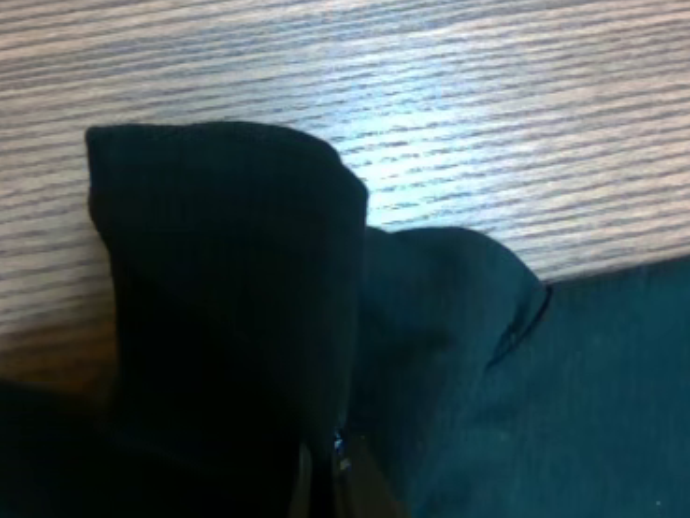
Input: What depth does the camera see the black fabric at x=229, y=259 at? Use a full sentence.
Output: The camera sees the black fabric at x=229, y=259 at a depth of 178 millimeters.
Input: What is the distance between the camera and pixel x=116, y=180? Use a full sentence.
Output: Looking through the camera, pixel x=116, y=180 is about 174 millimeters away.
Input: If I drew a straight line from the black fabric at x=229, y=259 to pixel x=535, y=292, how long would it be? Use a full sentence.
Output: The distance from the black fabric at x=229, y=259 to pixel x=535, y=292 is 94 millimeters.
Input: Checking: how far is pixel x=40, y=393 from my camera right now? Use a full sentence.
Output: Measured from the camera, pixel x=40, y=393 is 171 millimeters away.
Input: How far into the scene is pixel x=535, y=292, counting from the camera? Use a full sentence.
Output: From the viewpoint of this photo, pixel x=535, y=292 is 188 millimeters away.
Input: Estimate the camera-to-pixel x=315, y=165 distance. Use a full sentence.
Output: The distance between the lens and pixel x=315, y=165 is 178 millimeters.
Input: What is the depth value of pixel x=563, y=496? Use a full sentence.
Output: Pixel x=563, y=496 lies at roughly 193 millimeters from the camera.
